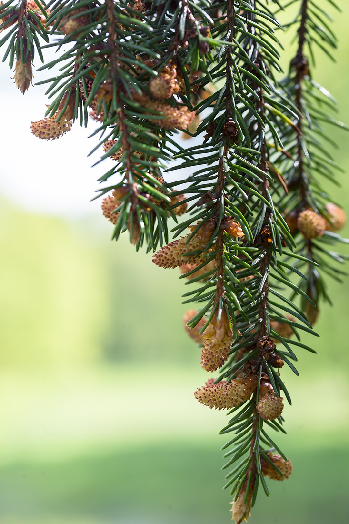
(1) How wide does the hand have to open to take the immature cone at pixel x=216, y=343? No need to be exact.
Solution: 1 cm.
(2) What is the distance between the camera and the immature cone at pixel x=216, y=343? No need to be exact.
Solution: 26 cm.
